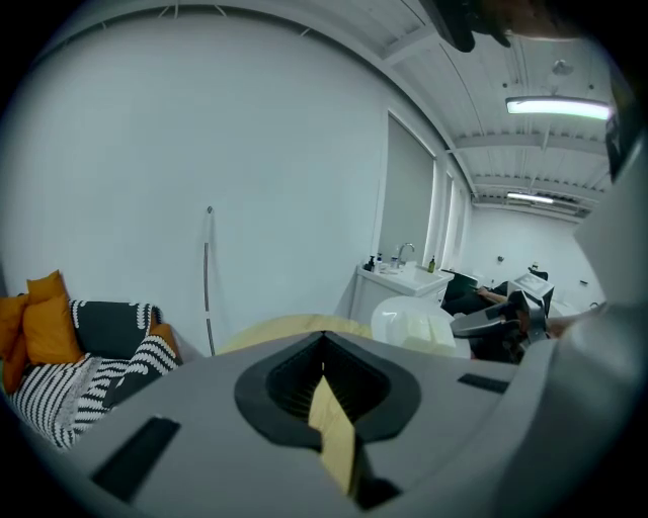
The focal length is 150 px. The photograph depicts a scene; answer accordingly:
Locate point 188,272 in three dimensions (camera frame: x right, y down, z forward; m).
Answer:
(-0.683, 0.072, 0.627)

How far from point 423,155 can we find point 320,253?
232.9 centimetres

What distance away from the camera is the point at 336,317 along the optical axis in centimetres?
64.1

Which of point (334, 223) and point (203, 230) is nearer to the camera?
point (203, 230)

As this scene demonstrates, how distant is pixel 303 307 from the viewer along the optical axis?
103.4 cm

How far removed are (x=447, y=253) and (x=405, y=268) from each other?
261.9cm

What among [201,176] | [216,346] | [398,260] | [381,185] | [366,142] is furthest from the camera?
[398,260]

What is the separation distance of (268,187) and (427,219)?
8.068 feet

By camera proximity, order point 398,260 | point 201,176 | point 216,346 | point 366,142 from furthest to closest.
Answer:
point 398,260
point 366,142
point 216,346
point 201,176

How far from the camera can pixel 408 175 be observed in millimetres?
1635

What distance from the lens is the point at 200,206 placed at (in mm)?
603

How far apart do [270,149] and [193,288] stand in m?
0.85

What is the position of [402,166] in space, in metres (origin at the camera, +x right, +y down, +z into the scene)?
(0.934, -1.094, 1.532)

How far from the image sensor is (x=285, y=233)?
85.9 centimetres

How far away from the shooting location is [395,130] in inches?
53.95

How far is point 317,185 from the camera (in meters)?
0.90

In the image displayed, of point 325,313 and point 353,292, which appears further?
point 353,292

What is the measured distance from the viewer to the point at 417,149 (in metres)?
1.70

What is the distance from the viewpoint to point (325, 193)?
94.0 centimetres

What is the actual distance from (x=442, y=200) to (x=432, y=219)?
0.37 m

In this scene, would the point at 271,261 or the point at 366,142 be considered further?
the point at 366,142

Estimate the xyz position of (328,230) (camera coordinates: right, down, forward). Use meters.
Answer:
(0.033, -0.190, 1.009)

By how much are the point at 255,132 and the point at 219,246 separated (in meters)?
0.64
